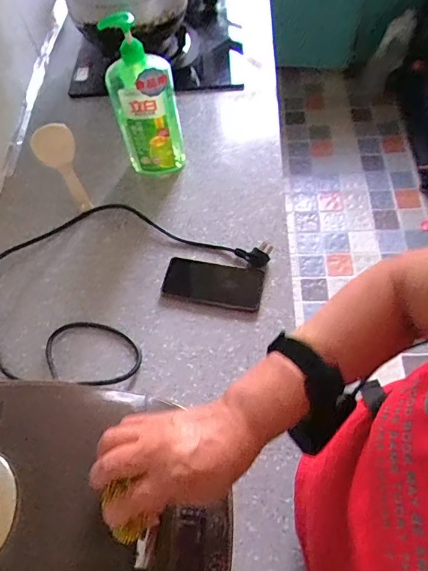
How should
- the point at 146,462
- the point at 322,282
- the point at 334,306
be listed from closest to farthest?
the point at 146,462, the point at 334,306, the point at 322,282

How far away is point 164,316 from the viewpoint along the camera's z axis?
0.722m

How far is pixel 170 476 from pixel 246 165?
0.657m

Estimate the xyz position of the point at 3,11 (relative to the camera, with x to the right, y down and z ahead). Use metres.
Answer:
(-0.431, -0.562, 0.901)

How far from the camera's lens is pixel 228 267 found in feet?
2.473

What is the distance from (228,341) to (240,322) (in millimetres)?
37

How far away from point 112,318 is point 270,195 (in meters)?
0.377

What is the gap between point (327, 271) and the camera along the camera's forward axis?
1563 millimetres

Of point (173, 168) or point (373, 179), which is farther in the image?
point (373, 179)

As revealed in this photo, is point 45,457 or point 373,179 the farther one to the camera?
point 373,179

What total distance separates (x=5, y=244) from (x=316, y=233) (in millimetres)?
1145

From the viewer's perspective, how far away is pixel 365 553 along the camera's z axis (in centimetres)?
31.1

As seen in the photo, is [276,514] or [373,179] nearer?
[276,514]

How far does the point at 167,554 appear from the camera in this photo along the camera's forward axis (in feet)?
1.272

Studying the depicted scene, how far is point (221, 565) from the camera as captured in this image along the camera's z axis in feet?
1.328

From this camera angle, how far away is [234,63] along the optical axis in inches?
48.90

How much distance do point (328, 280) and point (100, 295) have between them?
39.31 inches

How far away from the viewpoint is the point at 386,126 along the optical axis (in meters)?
1.968

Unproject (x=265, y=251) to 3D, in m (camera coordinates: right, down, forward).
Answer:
(0.087, -0.058, 0.748)

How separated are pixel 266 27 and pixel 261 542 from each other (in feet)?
4.841

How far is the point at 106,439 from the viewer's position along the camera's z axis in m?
0.358

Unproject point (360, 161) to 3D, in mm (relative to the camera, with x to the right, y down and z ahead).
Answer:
(602, -509, 1806)

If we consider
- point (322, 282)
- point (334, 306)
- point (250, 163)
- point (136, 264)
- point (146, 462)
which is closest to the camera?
point (146, 462)
